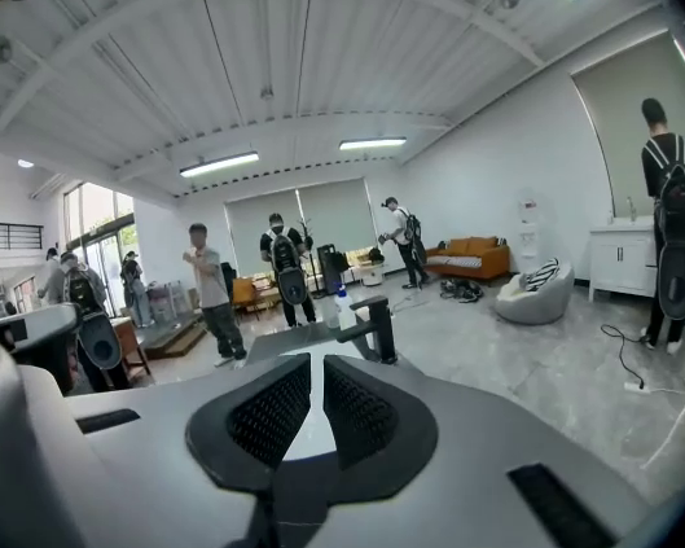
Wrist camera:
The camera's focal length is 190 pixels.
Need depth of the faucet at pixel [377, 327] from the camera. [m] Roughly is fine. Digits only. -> 0.5
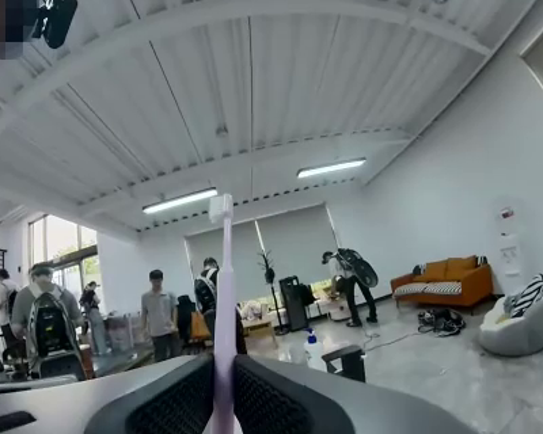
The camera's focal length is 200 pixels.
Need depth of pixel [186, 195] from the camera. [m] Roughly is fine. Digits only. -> 2.8
